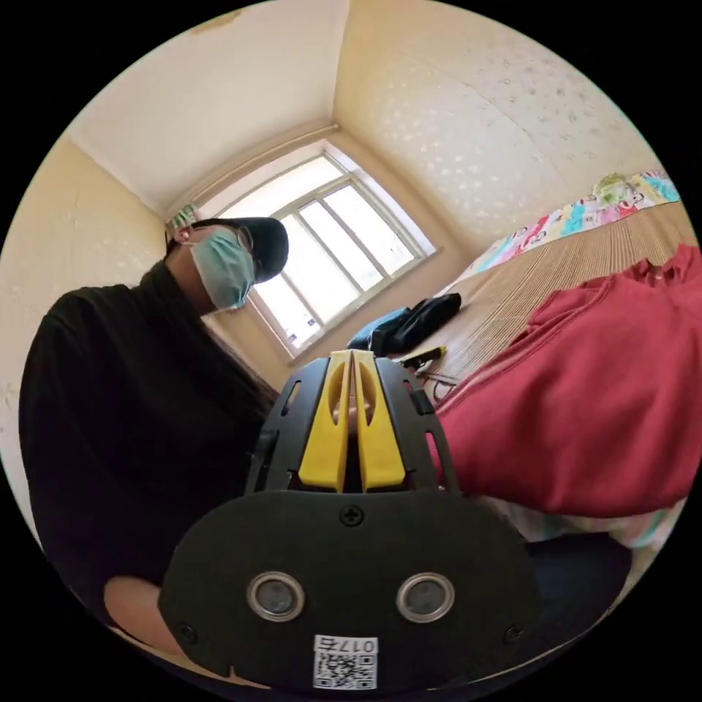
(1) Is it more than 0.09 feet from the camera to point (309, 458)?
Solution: Yep
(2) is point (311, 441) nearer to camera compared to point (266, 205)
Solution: Yep
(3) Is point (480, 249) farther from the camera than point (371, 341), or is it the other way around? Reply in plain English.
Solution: Measured from the camera, the farther of point (480, 249) and point (371, 341) is point (480, 249).
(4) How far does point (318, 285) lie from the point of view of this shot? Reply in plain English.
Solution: From the lens, point (318, 285) is about 6.0 feet away.
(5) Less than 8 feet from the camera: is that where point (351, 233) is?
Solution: Yep
